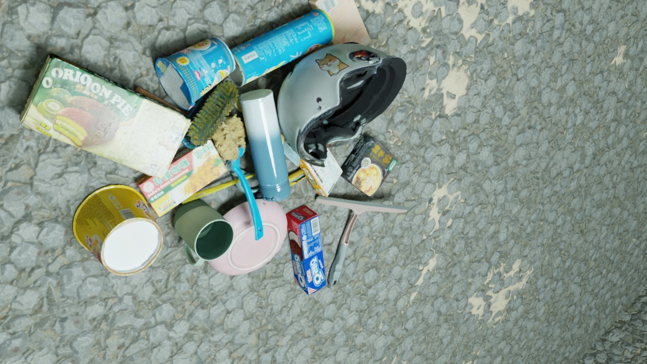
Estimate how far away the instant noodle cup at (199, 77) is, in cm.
96.7
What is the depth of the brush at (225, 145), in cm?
106.8
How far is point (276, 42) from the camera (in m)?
1.01
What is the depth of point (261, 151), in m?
1.04
